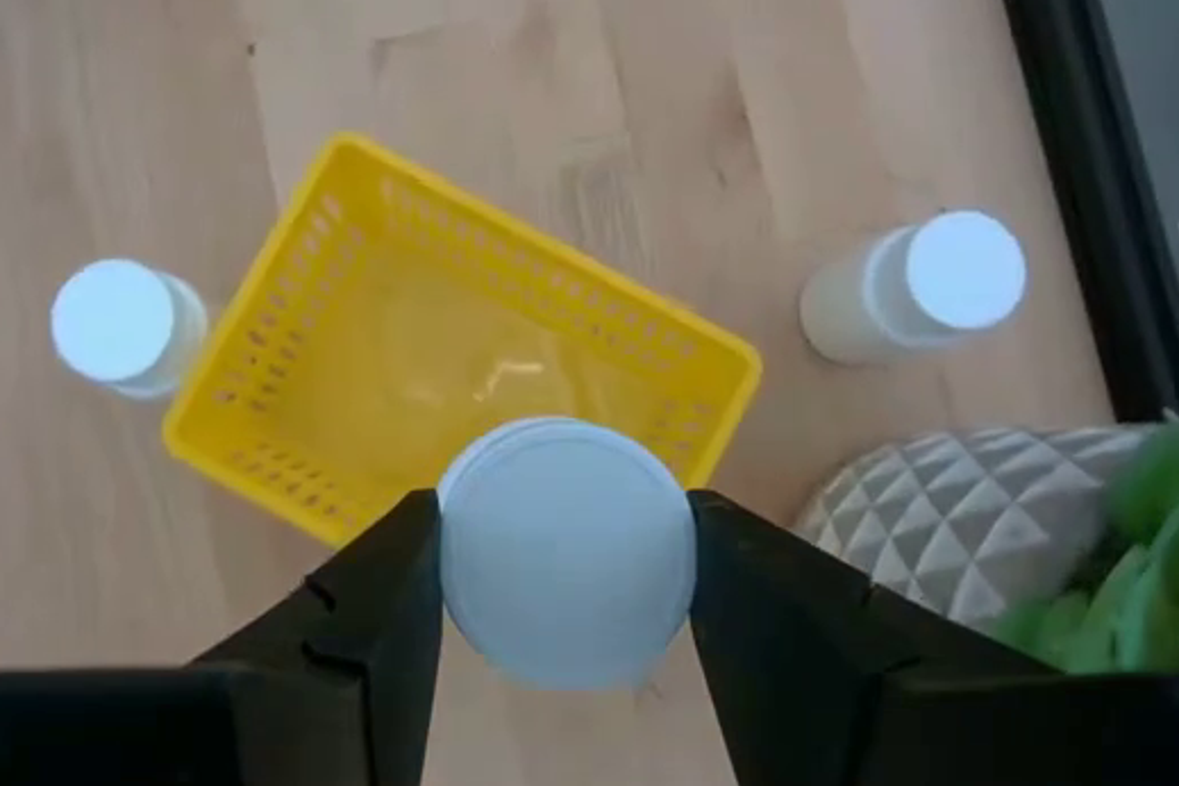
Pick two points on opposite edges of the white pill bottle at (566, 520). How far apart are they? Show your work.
Actual size: about 3.6 cm
Edge pixels: (566, 419), (566, 689)
Apparent size = 689 - 419 = 270 px
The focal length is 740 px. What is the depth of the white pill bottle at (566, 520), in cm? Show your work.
Distance = focal length * actual size / apparent size = 740 * 3.6 / 270 = 9.9 cm
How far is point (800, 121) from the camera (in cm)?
29.1
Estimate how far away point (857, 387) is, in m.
0.283
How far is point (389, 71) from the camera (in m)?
0.290
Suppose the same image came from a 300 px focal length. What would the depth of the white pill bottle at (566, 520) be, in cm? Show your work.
Distance = focal length * actual size / apparent size = 300 * 3.6 / 270 = 4.0 cm
